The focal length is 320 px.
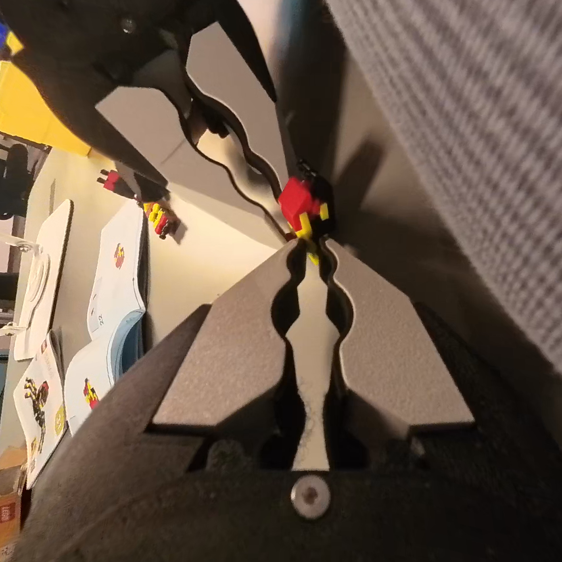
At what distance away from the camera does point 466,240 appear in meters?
0.066

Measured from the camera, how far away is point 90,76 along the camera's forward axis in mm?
139

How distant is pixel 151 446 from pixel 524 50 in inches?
3.29

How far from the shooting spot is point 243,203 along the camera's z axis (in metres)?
0.148

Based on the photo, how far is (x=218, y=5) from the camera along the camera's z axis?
14.3 cm

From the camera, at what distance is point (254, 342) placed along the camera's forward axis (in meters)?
0.084

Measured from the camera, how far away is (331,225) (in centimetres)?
13.9

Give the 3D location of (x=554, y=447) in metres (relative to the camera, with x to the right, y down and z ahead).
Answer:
(0.051, 0.031, 0.056)

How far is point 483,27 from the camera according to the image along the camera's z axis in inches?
1.55

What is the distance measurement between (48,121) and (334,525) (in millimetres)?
555

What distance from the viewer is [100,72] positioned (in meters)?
0.142

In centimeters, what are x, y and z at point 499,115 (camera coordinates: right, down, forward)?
(3.2, -2.4, 4.3)

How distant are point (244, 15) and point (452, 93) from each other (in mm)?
135

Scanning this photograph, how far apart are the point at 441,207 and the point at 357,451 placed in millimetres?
104

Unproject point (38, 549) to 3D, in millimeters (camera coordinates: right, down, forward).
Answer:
(-35, 39, 53)

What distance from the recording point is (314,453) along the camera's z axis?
0.144m

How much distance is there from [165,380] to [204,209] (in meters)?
0.094
